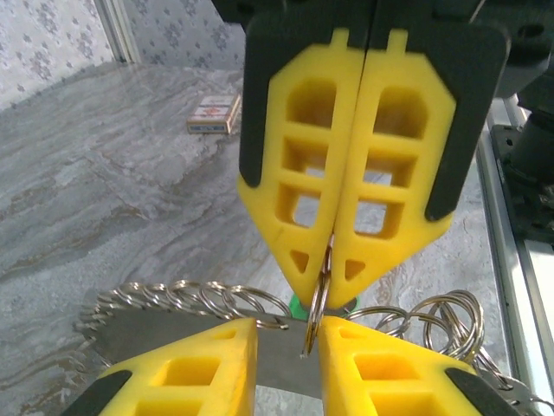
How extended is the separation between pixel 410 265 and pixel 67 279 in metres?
0.298

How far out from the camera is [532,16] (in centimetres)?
8.5

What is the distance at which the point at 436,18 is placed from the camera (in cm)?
6.5

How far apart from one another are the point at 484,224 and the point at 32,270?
42.2 centimetres

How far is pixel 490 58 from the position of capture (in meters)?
0.065

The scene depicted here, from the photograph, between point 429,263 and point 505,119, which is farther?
point 505,119

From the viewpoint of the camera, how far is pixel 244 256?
305mm

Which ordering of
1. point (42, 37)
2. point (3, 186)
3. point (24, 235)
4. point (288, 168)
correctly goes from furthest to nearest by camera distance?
point (42, 37)
point (3, 186)
point (24, 235)
point (288, 168)

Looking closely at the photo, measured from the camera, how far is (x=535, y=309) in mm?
255

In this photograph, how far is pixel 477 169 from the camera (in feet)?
1.262

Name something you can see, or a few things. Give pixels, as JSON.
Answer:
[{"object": "green key", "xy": [299, 303]}, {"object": "keyring", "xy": [317, 299]}]

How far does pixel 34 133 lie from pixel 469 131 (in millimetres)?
594

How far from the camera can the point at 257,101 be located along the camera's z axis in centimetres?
7.7

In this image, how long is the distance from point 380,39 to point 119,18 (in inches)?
33.42

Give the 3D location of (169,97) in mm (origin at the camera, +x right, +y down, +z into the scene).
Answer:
(-187, -185, 564)

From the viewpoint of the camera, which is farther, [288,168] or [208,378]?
[288,168]

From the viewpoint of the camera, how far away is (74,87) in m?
0.616

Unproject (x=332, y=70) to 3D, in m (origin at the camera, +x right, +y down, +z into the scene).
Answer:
(0.011, -0.029, 0.072)
